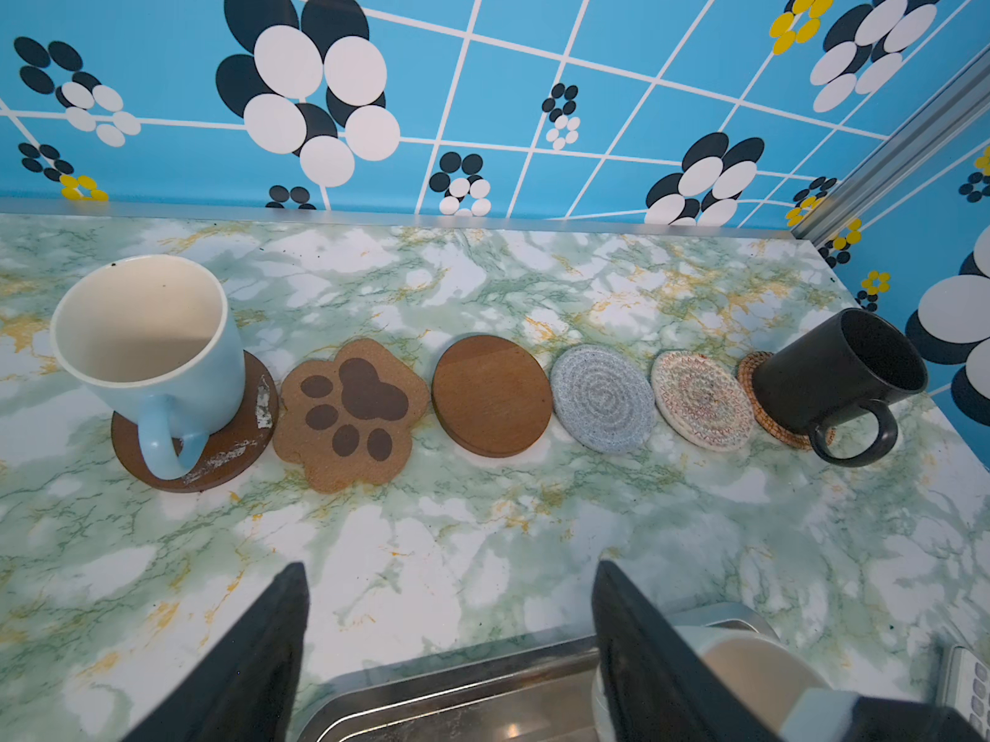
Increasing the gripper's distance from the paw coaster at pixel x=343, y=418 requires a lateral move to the right.
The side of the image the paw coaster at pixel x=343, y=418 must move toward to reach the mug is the left.
